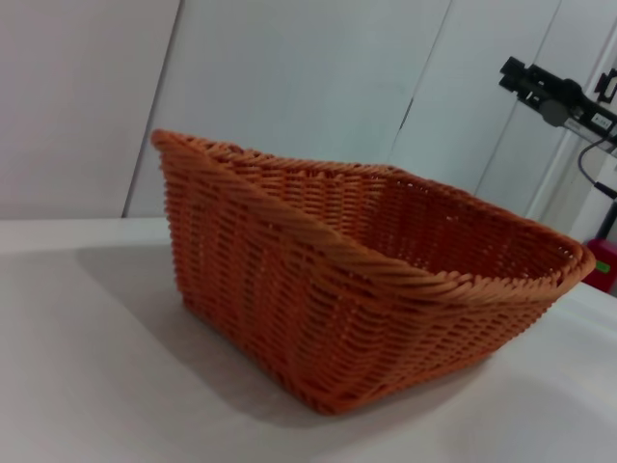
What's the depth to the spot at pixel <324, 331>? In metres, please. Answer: 0.302
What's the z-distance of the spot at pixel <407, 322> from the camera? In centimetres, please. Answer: 28.3
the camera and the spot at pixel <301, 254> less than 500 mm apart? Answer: Yes
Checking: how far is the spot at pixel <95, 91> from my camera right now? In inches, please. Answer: 17.7
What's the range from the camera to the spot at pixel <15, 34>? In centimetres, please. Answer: 39.7
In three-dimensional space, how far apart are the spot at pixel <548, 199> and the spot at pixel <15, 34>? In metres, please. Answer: 1.160
